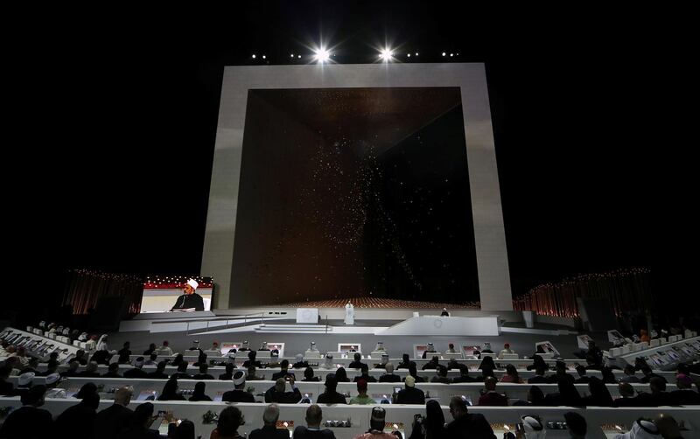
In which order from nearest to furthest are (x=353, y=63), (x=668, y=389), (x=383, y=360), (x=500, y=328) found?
(x=668, y=389) → (x=383, y=360) → (x=500, y=328) → (x=353, y=63)

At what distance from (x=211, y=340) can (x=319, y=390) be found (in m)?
7.37

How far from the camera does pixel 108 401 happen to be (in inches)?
130

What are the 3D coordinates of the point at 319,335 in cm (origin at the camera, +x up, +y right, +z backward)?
(-334, -87, -1074)

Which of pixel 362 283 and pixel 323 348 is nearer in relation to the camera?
pixel 323 348

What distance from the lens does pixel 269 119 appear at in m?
21.2

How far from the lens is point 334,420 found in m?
3.04

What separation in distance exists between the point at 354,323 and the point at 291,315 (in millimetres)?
2909

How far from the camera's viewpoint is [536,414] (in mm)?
2955

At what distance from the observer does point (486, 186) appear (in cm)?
1859

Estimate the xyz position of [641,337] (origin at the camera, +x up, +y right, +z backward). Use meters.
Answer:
(-2.63, 6.47, -8.27)

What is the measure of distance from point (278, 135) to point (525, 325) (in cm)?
1565

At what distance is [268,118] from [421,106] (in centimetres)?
871

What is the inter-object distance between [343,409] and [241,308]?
14735mm

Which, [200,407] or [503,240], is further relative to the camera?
[503,240]

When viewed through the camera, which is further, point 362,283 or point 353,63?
point 362,283

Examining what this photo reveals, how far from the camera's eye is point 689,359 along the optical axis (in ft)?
23.5

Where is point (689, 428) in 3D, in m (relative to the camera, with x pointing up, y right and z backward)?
(-1.62, 2.62, -2.88)

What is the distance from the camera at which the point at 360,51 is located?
1997cm

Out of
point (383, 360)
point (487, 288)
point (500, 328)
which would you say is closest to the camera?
point (383, 360)

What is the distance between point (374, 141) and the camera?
78.3 feet

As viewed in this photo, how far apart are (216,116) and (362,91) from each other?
841cm

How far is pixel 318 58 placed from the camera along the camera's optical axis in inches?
792
